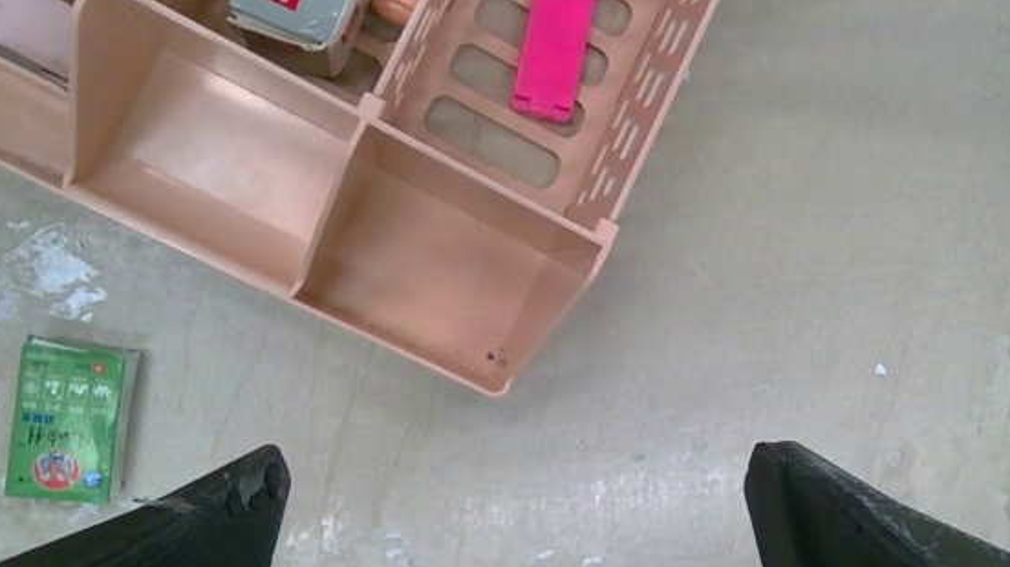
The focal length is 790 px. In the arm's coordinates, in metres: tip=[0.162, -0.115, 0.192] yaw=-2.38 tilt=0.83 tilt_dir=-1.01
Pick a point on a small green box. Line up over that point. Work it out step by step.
Small green box: pixel (74, 375)
Where the gripper would land: (466, 386)
Gap right in the image ≈ -0.137 m
Gap up in the image ≈ 0.004 m
Image right, in the arm's axes = (cos(yaw), sin(yaw)) = (cos(-2.38), sin(-2.38)) = (-0.724, -0.690)
Image up, in the arm's axes = (-sin(yaw), cos(yaw)) = (0.690, -0.724)
Move = gap right × image right + gap up × image up = -0.137 × (-0.724, -0.690) + 0.004 × (0.690, -0.724) = (0.102, 0.092) m
Goal = tip + move = (0.162, -0.115) + (0.102, 0.092) = (0.264, -0.023) m
Length of the move = √(0.102² + 0.092²) = 0.137 m
Lined up to begin with (within 0.02 m)? 0.137 ≥ 0.02, so no
